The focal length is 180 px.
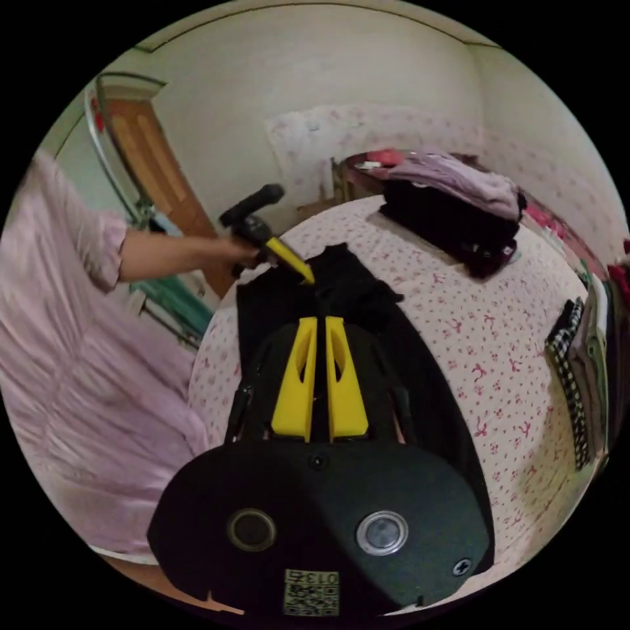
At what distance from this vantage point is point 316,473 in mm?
42

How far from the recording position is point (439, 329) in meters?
0.321

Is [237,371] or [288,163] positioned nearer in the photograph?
[237,371]

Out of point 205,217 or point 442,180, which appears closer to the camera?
point 442,180

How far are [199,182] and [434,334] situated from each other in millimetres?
2370

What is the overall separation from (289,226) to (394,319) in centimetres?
212.2

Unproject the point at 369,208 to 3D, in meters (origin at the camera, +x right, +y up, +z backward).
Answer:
(0.213, 0.449, -0.646)

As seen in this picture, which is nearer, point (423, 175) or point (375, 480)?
point (375, 480)

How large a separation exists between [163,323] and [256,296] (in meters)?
0.614

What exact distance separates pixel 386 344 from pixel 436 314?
140 mm

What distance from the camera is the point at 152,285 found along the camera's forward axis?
24.28 inches

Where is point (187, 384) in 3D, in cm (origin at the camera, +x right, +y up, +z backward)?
(-31.5, -15.9, -36.7)

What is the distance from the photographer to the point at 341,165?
1.380 metres

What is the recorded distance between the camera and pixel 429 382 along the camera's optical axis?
26.7 cm

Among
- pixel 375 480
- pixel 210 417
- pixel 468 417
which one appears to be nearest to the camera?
pixel 375 480

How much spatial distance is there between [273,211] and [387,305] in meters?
2.069

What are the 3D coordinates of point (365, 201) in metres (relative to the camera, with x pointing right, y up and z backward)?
(0.211, 0.508, -0.683)

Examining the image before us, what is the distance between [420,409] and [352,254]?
1.267 ft

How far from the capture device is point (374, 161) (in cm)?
145.4

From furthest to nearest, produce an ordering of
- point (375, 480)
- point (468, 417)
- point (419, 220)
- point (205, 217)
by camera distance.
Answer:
point (205, 217) > point (419, 220) > point (468, 417) > point (375, 480)

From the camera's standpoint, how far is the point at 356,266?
441mm

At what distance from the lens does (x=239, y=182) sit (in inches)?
60.78

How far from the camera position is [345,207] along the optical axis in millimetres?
680
